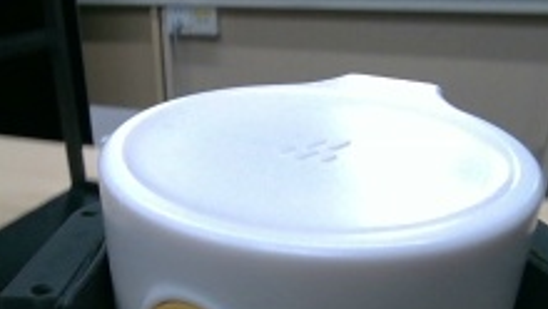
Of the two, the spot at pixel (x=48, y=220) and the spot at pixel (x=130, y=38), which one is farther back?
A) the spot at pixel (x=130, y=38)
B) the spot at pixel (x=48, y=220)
A

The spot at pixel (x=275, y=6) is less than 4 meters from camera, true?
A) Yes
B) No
A

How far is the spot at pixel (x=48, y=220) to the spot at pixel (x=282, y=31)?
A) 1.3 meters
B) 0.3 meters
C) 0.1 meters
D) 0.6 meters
A

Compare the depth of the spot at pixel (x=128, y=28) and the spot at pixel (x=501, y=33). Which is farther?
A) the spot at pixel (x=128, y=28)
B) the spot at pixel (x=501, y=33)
A

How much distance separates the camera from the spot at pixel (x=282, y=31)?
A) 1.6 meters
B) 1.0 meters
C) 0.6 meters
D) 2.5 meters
A

